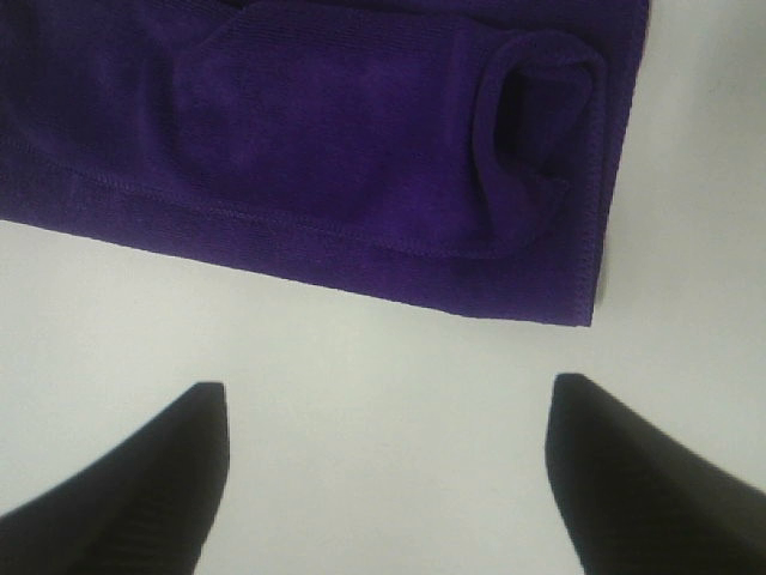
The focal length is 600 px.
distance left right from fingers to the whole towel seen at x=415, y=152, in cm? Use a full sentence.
Seen from the wrist camera, the whole towel seen at x=415, y=152 is offset from the fingertips by 1.4 cm to the right.
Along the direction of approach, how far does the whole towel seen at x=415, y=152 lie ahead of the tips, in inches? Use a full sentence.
Looking down the gripper's axis, the fingertips are behind the whole towel seen at x=415, y=152 by 4.4 in.
